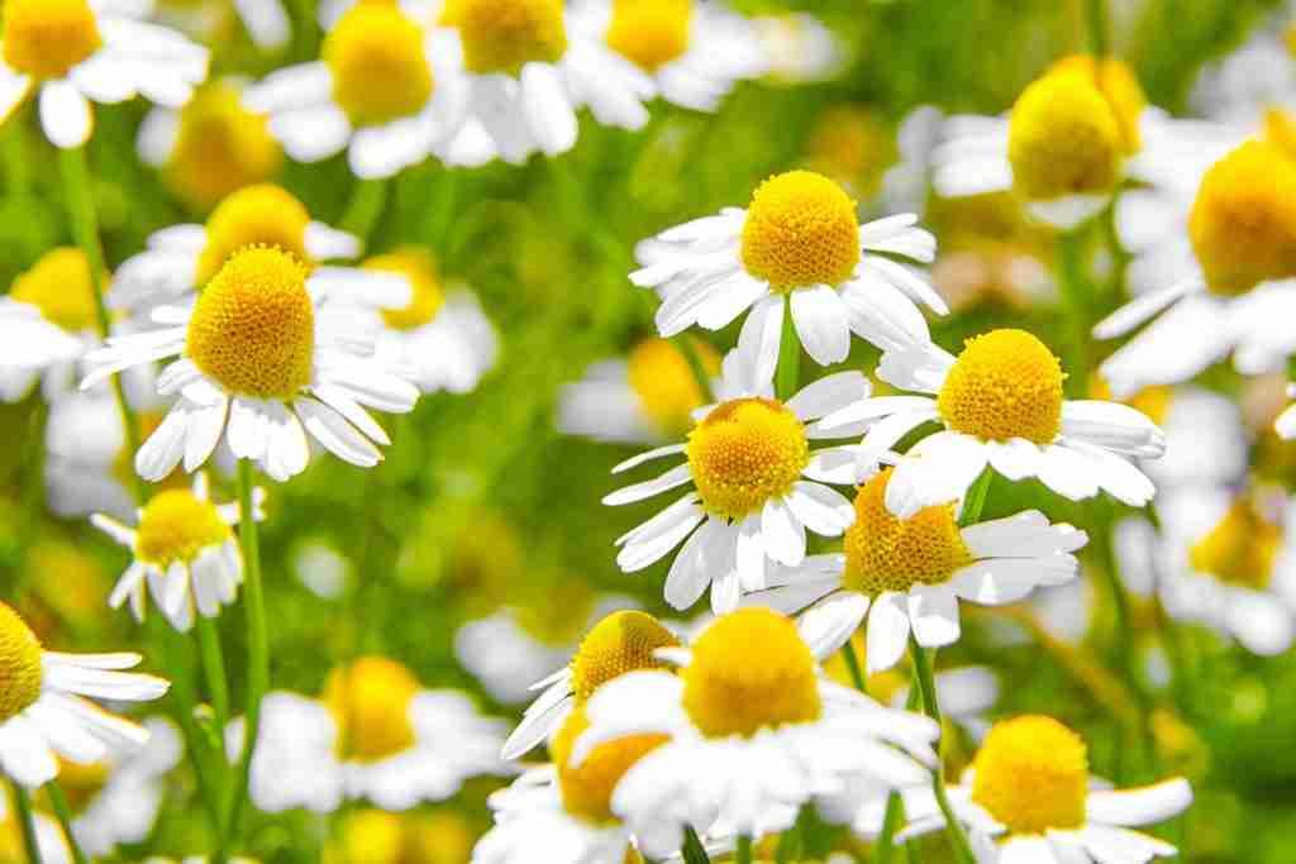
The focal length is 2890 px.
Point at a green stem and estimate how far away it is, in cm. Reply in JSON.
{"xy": [255, 643], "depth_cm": 18.7}
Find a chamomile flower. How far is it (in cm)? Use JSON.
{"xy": [996, 425], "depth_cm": 17.7}
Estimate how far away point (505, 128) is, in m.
0.23
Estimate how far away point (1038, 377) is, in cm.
17.8
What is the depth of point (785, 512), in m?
0.18
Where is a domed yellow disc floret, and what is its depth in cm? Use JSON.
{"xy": [256, 327], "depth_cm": 19.0}
